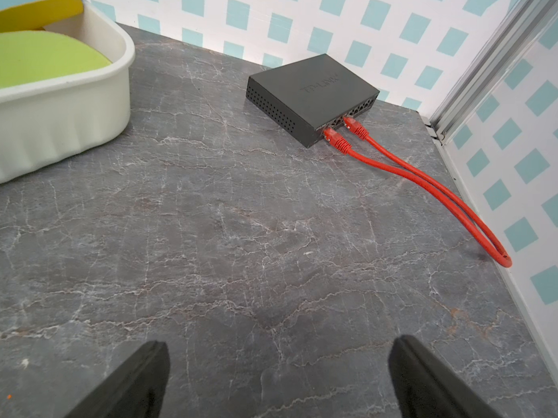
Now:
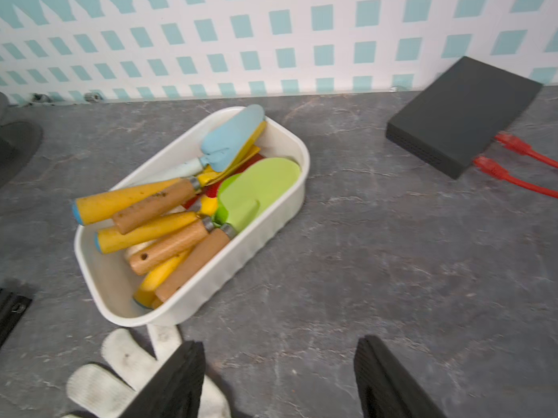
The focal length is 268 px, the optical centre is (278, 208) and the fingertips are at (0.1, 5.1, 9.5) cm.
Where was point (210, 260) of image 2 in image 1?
out of view
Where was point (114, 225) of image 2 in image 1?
out of view
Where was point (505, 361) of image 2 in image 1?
[334, 322]
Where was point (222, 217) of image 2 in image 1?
out of view
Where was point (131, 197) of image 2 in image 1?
out of view
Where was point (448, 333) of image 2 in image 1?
[279, 294]
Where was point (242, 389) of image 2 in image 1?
out of view
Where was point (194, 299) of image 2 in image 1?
out of view
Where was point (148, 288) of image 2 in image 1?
out of view
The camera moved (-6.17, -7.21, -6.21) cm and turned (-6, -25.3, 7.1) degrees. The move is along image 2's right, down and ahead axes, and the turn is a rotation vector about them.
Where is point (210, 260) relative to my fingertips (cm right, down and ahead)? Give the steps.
Match in image 1: out of view, so can't triangulate
Depth ≈ 26.4 cm
Right of the camera ≈ -6.7 cm
Down from the camera ≈ 4.8 cm
Offset = (right, down, depth) − fingertips = (-6.7, 4.8, 26.4) − (0.1, 5.1, 9.5) = (-6.8, -0.3, 16.9) cm
If I closed now, would that point be between the fingertips? no
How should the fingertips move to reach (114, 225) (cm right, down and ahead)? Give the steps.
Match in image 1: out of view, so can't triangulate
Depth ≈ 28.4 cm
Right of the camera = (x − centre x) × depth ÷ focal length = (114 − 278) × 28.4 ÷ 268 = -17.4 cm
Down from the camera = (y − centre y) × depth ÷ focal length = (225 − 208) × 28.4 ÷ 268 = 1.8 cm
Offset = (right, down, depth) − fingertips = (-17.4, 1.8, 28.4) − (0.1, 5.1, 9.5) = (-17.5, -3.3, 18.9) cm
If I closed now, would that point be between the fingertips? no
